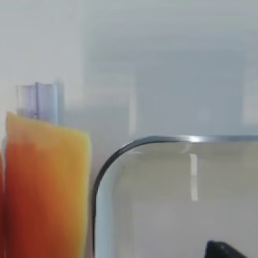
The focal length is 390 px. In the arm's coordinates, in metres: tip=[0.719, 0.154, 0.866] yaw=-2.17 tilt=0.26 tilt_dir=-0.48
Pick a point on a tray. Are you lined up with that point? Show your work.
Tray: pixel (107, 164)
Spot straight below the gripper: (91, 256)
Error right in the picture ≈ 0.008 m
Error up in the picture ≈ 0.021 m
Picture right, in the arm's axes = (cos(yaw), sin(yaw)) = (cos(-2.17), sin(-2.17)) = (-0.564, -0.826)
Picture up, in the arm's axes = (-sin(yaw), cos(yaw)) = (0.826, -0.564)
Move = error right × picture right + error up × picture up = 0.008 × (-0.564, -0.826) + 0.021 × (0.826, -0.564) = (0.013, -0.018) m
Goal = tip + move = (0.719, 0.154) + (0.013, -0.018) = (0.732, 0.136) m
Length of the move = √(0.013² + (-0.018)²) = 0.022 m
Lined up (within 0.02 m)? 0.022 ≥ 0.02, so no
